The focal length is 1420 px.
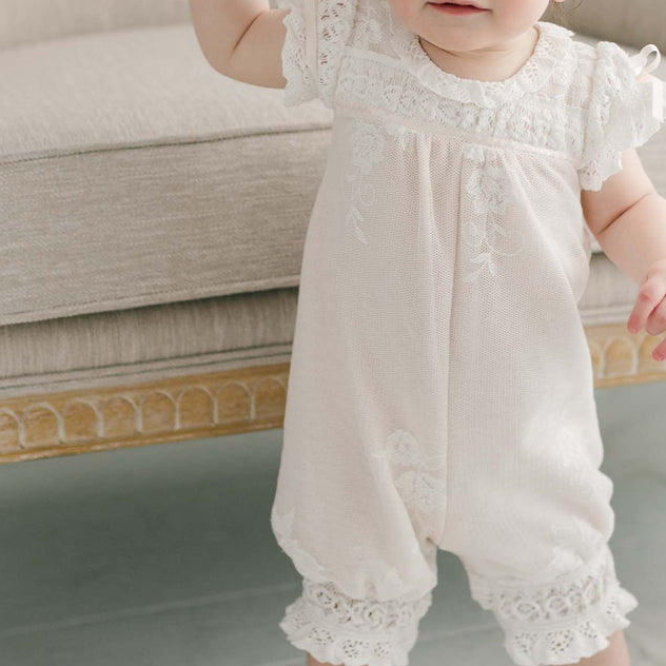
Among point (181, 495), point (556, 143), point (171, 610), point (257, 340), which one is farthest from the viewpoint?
point (181, 495)

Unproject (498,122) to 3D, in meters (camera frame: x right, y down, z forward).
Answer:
(0.11, -0.14, 0.96)

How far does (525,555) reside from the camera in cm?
105

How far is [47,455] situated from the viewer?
1154 mm

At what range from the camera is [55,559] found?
158 cm

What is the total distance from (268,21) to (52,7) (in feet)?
2.25

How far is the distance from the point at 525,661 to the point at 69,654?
19.6 inches

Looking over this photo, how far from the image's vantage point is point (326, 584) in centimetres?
108

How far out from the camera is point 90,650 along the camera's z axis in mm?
1380

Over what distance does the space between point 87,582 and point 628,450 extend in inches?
27.1

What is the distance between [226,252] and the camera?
1126 mm

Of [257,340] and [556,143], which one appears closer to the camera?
[556,143]

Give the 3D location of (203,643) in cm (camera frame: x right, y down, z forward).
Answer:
(-13, 30, 139)

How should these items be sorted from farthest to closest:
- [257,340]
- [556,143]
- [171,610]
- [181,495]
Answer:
1. [181,495]
2. [171,610]
3. [257,340]
4. [556,143]

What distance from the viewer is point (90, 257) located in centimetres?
110

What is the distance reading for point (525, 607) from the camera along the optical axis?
3.57ft

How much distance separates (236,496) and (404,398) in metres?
0.75

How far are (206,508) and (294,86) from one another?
0.80m

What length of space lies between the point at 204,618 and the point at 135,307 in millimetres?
426

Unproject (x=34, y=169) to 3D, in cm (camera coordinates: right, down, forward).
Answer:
(-23, -12, 108)

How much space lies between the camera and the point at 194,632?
1.41m

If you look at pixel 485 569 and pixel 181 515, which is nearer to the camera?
pixel 485 569

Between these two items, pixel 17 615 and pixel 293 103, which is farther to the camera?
pixel 17 615
